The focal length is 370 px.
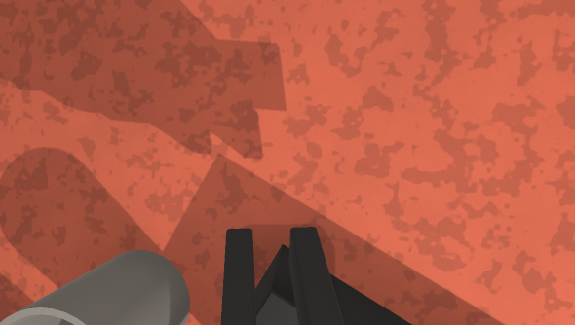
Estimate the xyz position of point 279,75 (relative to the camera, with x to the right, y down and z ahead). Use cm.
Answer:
(-0.6, -5.3, 22.6)

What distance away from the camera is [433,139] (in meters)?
0.223

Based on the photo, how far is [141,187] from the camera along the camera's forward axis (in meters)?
0.232

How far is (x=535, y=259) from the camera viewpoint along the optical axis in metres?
0.223

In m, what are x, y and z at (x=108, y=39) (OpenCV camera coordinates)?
(-0.117, -0.080, 0.230)

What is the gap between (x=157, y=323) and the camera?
0.184 metres

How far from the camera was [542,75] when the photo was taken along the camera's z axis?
219 millimetres

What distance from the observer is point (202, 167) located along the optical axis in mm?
230

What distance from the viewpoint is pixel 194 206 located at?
23.1 centimetres

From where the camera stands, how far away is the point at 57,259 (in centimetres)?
23.6

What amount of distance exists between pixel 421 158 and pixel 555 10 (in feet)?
0.341

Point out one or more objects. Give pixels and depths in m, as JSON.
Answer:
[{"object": "mug", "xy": [112, 312], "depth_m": 0.159}]
